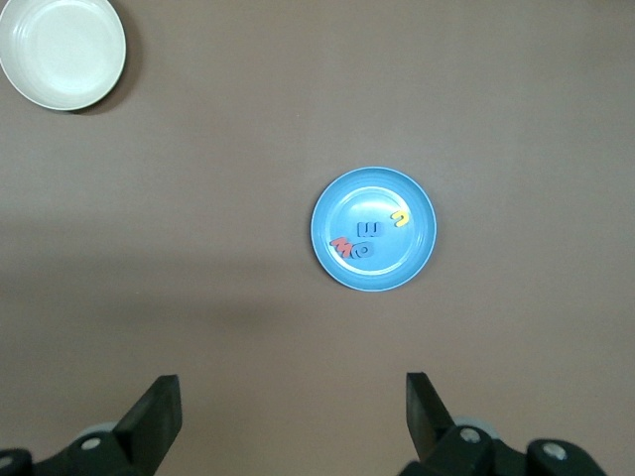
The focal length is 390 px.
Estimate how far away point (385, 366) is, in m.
0.642
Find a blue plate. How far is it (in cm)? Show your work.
Location: (373, 223)
Endpoints: (311, 229), (436, 229)
Size in the image = 436 - 311 = 125 px
Actual size ≈ 19.7 cm
Distance from the camera = focal length * actual size / size in the image = 390 * 19.7 / 125 = 61.5 cm
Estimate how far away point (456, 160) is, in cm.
61.6
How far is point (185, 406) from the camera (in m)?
0.652
